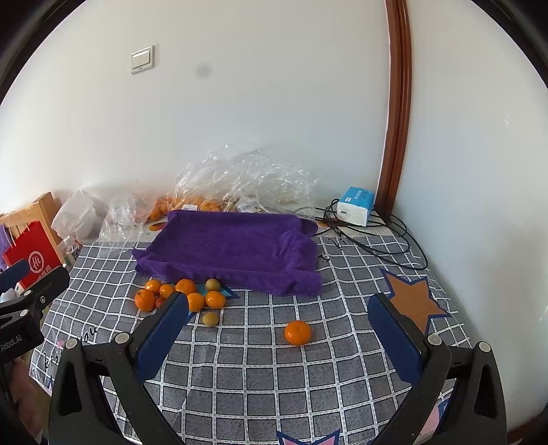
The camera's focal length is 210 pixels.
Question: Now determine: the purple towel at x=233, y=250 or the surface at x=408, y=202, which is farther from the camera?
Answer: Looks like the surface at x=408, y=202.

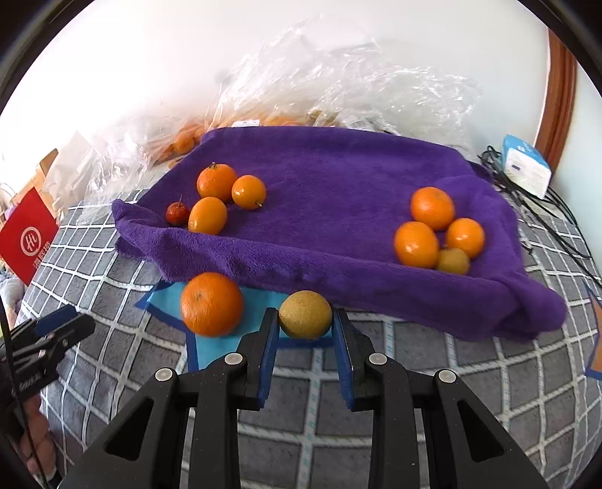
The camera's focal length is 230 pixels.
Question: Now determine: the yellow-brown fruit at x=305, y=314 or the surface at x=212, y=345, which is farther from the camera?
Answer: Looks like the surface at x=212, y=345.

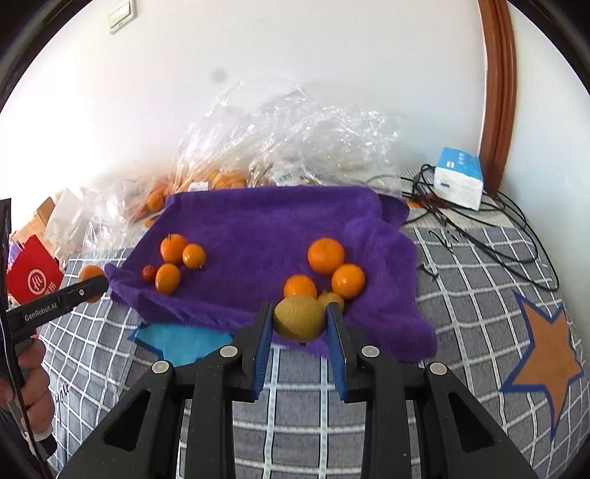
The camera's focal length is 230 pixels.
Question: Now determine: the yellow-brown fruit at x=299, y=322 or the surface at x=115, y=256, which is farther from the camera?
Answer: Looks like the surface at x=115, y=256.

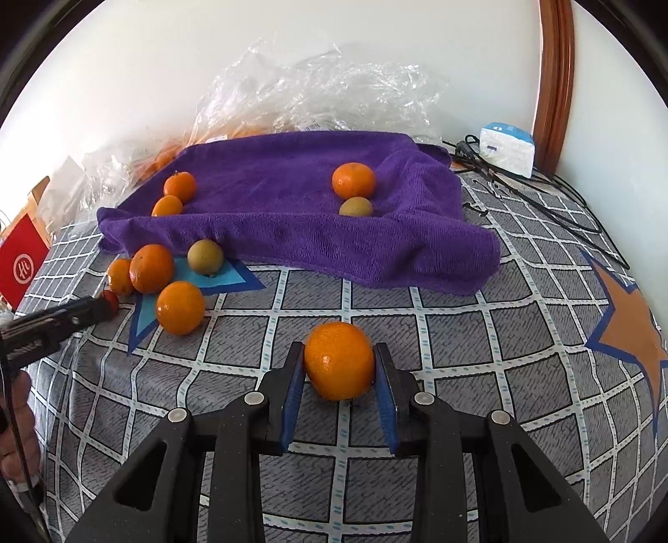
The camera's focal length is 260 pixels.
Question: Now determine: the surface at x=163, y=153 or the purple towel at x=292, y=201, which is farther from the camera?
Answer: Looks like the surface at x=163, y=153.

